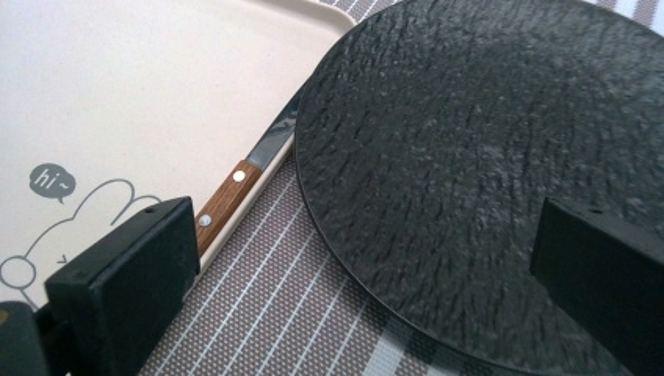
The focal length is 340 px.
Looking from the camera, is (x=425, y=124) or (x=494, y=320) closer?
(x=494, y=320)

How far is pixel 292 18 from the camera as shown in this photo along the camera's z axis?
0.23 meters

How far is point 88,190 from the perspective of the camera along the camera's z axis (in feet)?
0.61

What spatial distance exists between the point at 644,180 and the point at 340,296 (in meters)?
0.15

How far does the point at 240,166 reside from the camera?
0.17m

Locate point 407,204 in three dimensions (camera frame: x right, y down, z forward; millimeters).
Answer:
(36, 7, 158)

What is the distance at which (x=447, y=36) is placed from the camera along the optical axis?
0.658ft

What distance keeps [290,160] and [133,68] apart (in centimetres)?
13.2

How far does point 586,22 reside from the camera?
19.1cm

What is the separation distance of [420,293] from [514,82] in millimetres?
133

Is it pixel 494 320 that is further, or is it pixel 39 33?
pixel 39 33

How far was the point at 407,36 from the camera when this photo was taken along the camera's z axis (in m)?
0.20

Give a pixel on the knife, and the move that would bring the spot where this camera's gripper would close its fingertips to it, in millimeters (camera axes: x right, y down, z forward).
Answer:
(235, 184), offset (-56, -11, 57)

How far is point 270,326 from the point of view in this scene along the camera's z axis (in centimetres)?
15.2

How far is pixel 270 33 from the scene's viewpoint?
23.1 centimetres

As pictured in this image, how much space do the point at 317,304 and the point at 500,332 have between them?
0.07 metres

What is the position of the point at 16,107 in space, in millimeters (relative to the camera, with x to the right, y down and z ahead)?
(-200, -52, 215)

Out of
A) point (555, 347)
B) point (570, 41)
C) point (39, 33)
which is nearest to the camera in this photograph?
point (555, 347)
